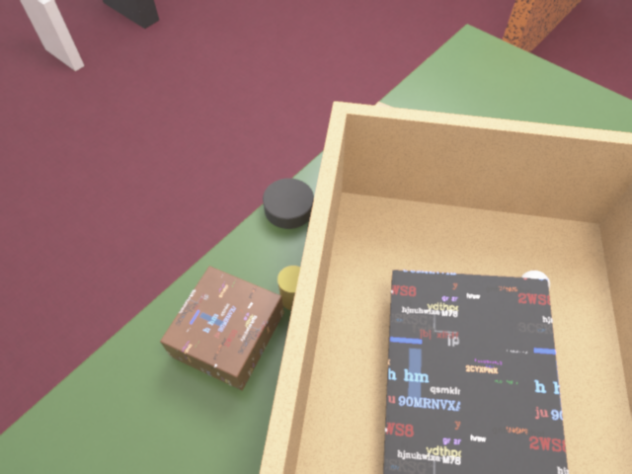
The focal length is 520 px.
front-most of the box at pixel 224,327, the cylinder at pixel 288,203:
The box
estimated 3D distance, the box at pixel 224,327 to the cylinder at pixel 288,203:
15.5 centimetres
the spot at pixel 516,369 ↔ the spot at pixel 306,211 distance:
24.7 centimetres
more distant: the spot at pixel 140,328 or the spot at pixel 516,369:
The spot at pixel 140,328
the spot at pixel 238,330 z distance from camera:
44.8 centimetres
